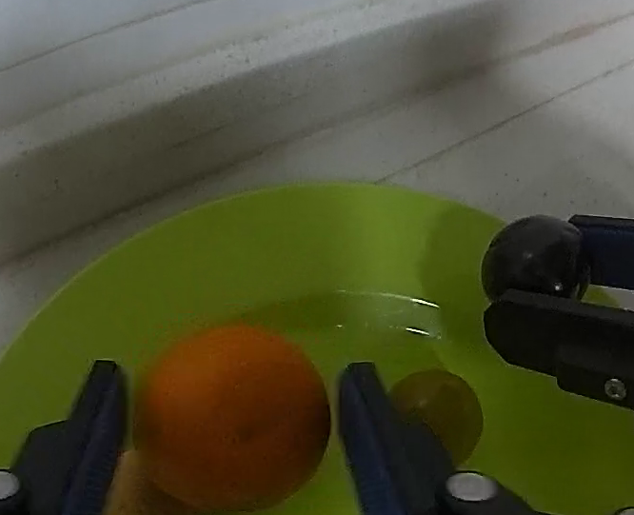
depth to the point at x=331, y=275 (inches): 6.7
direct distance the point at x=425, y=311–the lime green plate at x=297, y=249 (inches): 1.7
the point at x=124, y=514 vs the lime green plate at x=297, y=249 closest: point at x=124, y=514
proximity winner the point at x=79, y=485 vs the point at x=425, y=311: point at x=79, y=485
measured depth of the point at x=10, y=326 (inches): 6.4
